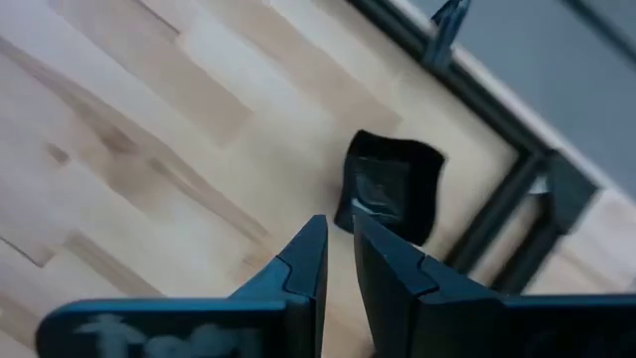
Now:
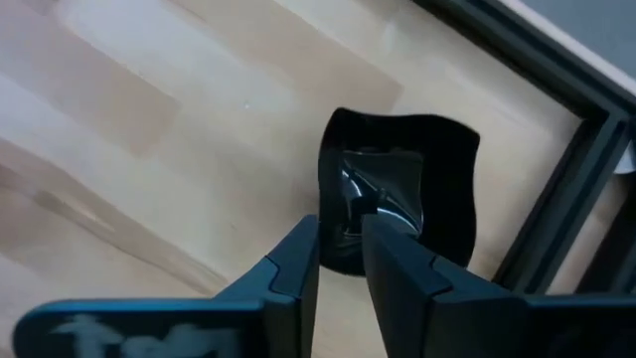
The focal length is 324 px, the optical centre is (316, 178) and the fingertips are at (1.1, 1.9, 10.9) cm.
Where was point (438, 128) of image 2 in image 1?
[420, 151]
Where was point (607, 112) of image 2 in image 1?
[530, 152]
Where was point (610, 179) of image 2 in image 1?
[529, 196]
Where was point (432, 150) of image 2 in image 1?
[415, 164]
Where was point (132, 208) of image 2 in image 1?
[214, 180]
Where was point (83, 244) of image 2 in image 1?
[180, 200]
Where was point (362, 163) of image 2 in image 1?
[370, 167]
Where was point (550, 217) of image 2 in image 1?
[487, 216]
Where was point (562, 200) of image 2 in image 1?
[497, 206]
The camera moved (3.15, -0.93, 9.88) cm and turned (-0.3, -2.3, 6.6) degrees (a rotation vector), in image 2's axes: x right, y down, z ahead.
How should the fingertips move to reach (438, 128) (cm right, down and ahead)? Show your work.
Same point in image 1: (420, 151)
Lens distortion: small
With the camera's turn undone = (420, 151) rotated by (0.3, 2.3, -6.6) degrees = (431, 136)
Disparity in y = 136 - 128 = 8 px, too small to triangulate
Estimated depth ≈ 17.5 cm
Right of the camera = (x - centre x) * depth / focal length = (438 - 316) * 17.5 / 324 = 6.6 cm
Down from the camera = (y - centre y) * depth / focal length = (128 - 178) * 17.5 / 324 = -2.7 cm
Offset = (right, down, depth) - fingertips = (6.6, -2.7, 17.5) - (1.1, 1.9, 10.9) = (5.5, -4.6, 6.6) cm
Would closing now pinch that exact spot? no
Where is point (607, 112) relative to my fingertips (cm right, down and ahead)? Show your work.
Same point in image 1: (530, 152)
Lens distortion: small
With the camera's turn undone = (530, 152) rotated by (0.3, 2.3, -6.6) degrees = (545, 124)
Disparity in x = 545 - 607 = -62 px
Pixels from centre = 545 - 316 = 229 px
Depth = (focal length * move right - pixels from centre * move ahead) / disparity = (324 * 3.15 - 229 * 9.88) / (-62) = (1020.6 - 2262.52) / (-62) = -1241.92 / (-62) = 20.0 cm
Right of the camera ≈ 18.2 cm
Down from the camera ≈ -4.1 cm
Offset = (right, down, depth) - fingertips = (18.2, -4.1, 20.0) - (1.1, 1.9, 10.9) = (17.1, -6.0, 9.1) cm
Would closing now pinch that exact spot? no
